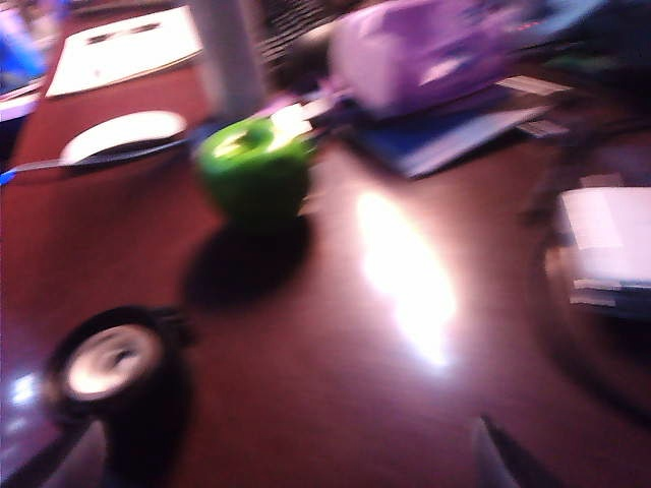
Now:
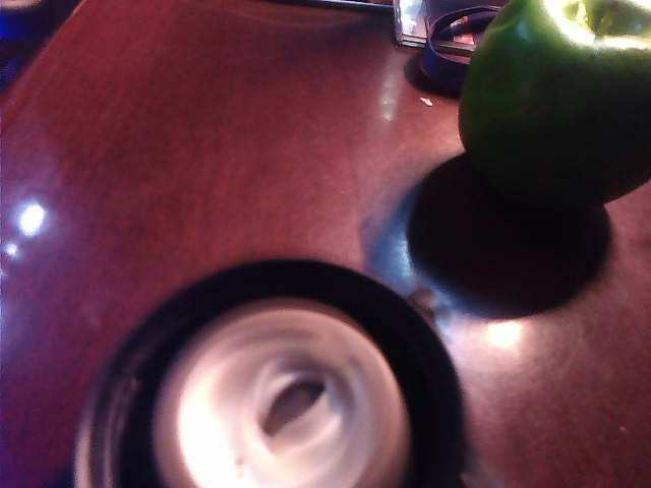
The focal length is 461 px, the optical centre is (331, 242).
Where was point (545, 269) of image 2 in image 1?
[273, 263]
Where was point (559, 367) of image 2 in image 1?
[273, 305]
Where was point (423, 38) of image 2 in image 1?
hidden
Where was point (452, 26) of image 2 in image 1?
hidden
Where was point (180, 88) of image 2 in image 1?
[68, 243]
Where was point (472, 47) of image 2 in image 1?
hidden
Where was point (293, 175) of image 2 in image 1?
[139, 266]
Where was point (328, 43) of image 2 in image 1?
[154, 178]
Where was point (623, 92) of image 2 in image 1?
[249, 178]
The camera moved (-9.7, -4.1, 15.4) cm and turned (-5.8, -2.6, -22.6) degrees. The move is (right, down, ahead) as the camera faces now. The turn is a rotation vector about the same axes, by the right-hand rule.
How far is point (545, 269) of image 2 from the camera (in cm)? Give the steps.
Match in image 1: (273, 263)
Lens distortion: small
With the camera's turn undone = (273, 263) rotated by (5.8, 2.6, 22.6) degrees = (299, 198)
Disparity in x = 299 − 545 = -246 px
Pixels from centre = 299 − 331 = -32 px
Depth = (focal length × move right − pixels from centre × move ahead) ÷ disparity = (461 × (-9.7) − (-32) × 15.4) ÷ (-246) = (-4471.7 − (-492.8)) ÷ (-246) = -3978.9 ÷ (-246) = 16.2 cm
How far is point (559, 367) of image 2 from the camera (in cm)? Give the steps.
Match in image 1: (273, 305)
Lens distortion: small
With the camera's turn undone = (273, 305) rotated by (5.8, 2.6, 22.6) degrees = (283, 236)
Disparity in x = 283 − 559 = -276 px
Pixels from centre = 283 − 331 = -48 px
Depth = (focal length × move right − pixels from centre × move ahead) ÷ disparity = (461 × (-9.7) − (-48) × 15.4) ÷ (-276) = (-4471.7 − (-739.2)) ÷ (-276) = -3732.5 ÷ (-276) = 13.5 cm
